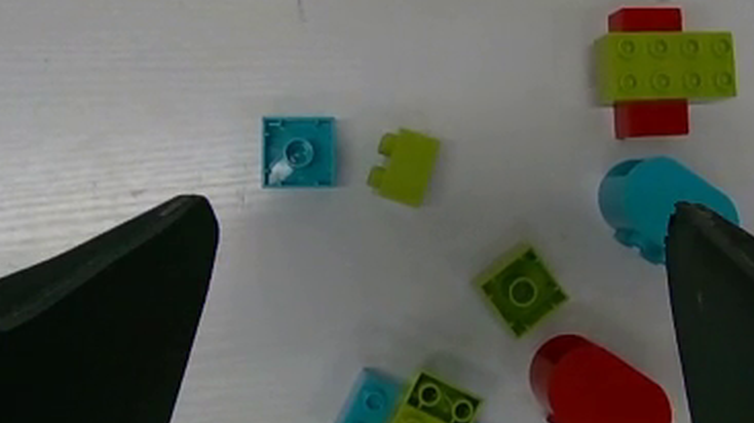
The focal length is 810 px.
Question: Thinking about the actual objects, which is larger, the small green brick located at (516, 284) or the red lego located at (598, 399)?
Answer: red lego

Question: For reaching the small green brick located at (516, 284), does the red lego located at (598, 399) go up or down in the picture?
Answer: up

